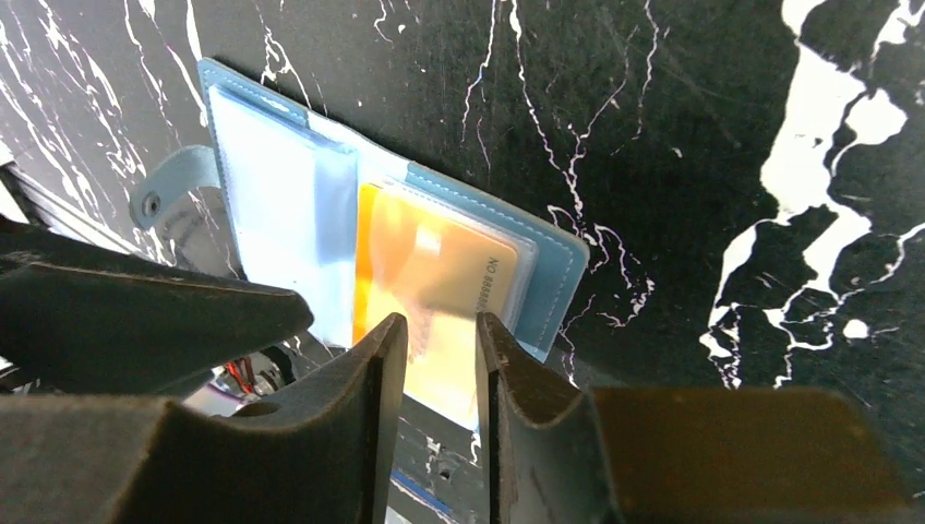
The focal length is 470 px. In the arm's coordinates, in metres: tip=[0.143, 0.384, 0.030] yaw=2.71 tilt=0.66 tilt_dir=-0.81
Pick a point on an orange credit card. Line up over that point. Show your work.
Orange credit card: at (434, 268)
Where the gripper would land: (452, 309)
Gap right in the picture ≈ -0.007 m
Gap up in the picture ≈ 0.013 m
Picture right, in the arm's axes = (cos(yaw), sin(yaw)) = (cos(2.71), sin(2.71)) = (-0.908, 0.418)
Picture up, in the arm's axes = (-sin(yaw), cos(yaw)) = (-0.418, -0.908)
Move = gap right × picture right + gap up × picture up = -0.007 × (-0.908, 0.418) + 0.013 × (-0.418, -0.908) = (0.001, -0.015) m
Goal = tip + move = (0.143, 0.384) + (0.001, -0.015) = (0.144, 0.369) m
Distance to move = √(0.001² + (-0.015)²) = 0.015 m
Lined up already (within 0.02 m)? 0.015 < 0.02, so yes
